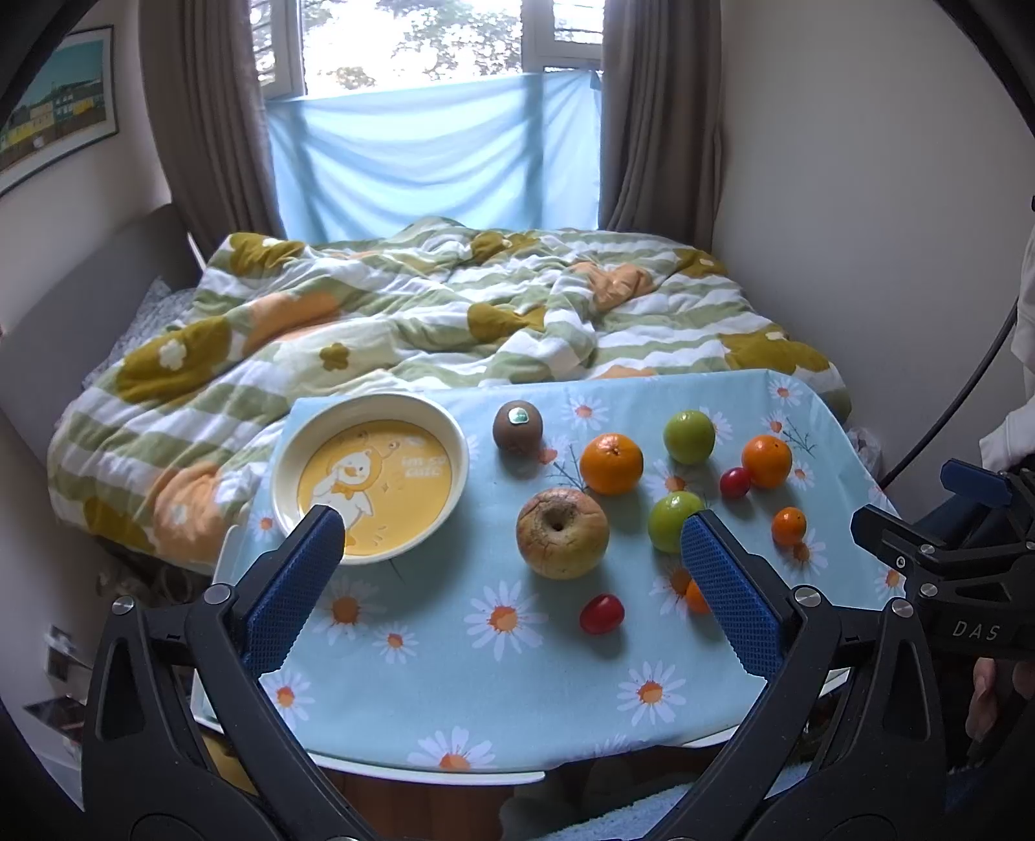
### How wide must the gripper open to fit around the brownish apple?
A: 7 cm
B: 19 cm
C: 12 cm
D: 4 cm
A

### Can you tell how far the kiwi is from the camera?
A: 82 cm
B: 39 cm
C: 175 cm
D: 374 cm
B

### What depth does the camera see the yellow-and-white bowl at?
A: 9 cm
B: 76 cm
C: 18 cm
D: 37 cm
D

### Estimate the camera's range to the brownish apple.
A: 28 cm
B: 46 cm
A

